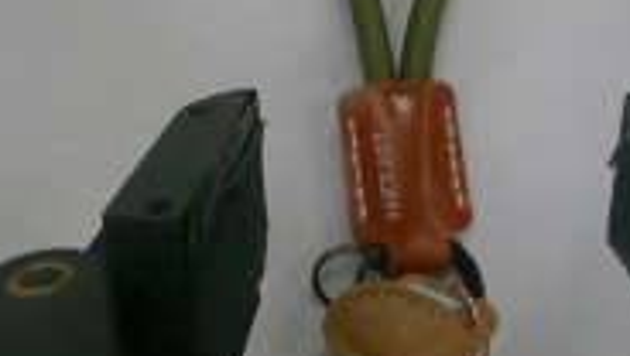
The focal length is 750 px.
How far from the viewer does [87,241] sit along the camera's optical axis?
0.539ft

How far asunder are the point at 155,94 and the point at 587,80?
9.9cm

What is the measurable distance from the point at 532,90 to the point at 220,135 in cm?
9.6

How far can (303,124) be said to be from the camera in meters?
0.167

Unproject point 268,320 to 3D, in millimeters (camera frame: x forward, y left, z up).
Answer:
(163, 9, -31)

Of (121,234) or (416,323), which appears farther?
(416,323)

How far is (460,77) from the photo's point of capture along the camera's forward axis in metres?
0.169

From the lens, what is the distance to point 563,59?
0.556 feet

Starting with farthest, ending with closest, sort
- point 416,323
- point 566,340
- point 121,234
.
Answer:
point 566,340, point 416,323, point 121,234

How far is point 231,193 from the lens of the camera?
3.71 inches

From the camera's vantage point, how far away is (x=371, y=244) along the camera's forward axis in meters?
0.152

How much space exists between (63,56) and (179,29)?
0.026 metres

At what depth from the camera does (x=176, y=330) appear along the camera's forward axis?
81 mm

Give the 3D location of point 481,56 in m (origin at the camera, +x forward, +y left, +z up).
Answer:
(0.169, -0.039, 0.028)

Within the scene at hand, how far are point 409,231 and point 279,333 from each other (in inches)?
1.47

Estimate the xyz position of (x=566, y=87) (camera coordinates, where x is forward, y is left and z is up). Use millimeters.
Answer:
(169, -59, 21)

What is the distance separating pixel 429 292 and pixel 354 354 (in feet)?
0.062

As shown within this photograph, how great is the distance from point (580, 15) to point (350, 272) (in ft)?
0.266

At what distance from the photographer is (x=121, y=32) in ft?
0.553

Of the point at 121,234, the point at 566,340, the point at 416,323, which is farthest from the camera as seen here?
the point at 566,340

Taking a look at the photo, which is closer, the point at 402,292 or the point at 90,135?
the point at 402,292

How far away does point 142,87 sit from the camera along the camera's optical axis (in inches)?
6.59

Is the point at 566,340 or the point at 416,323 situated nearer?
the point at 416,323
